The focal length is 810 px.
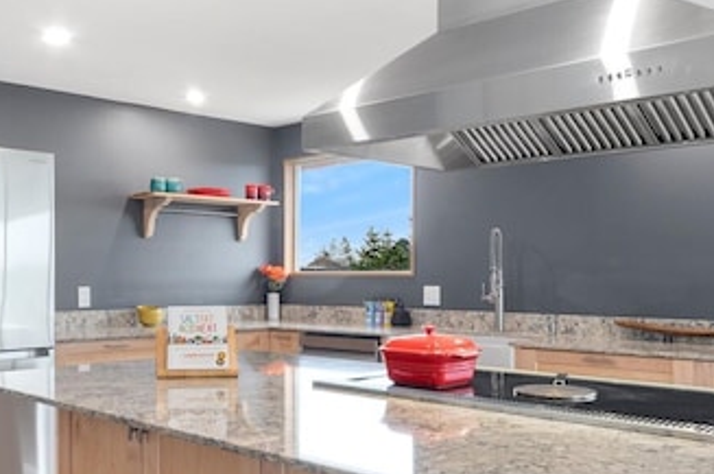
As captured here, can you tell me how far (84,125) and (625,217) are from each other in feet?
10.1

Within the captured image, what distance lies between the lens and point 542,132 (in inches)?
93.5

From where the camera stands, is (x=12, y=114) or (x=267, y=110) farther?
(x=267, y=110)

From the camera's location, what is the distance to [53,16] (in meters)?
3.39

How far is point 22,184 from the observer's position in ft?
12.6

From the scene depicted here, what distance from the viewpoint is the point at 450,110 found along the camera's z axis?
2.08 m

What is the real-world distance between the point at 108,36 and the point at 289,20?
85 cm

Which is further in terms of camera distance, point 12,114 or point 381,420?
point 12,114

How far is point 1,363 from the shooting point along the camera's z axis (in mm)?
3675

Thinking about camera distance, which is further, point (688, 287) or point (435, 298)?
point (435, 298)

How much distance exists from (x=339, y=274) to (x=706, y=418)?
401 cm

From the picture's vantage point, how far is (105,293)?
4886mm

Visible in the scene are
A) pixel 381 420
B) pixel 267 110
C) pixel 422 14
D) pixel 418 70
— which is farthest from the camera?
pixel 267 110

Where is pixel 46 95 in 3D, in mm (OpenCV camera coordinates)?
(-1828, -839, 4658)

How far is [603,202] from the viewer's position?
4.32 m

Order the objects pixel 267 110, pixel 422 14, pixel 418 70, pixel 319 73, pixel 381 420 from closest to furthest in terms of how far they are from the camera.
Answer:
pixel 381 420 < pixel 418 70 < pixel 422 14 < pixel 319 73 < pixel 267 110

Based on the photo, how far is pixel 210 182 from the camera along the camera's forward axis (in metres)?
5.61

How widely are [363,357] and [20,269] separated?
202cm

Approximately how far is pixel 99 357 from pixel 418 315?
1.98 m

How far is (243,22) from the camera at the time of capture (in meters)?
3.58

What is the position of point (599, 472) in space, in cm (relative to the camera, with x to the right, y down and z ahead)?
(39, 39, 137)

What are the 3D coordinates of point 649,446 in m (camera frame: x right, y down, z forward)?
(0.54, 0.39, 1.57)

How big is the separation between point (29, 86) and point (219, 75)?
1.14 meters
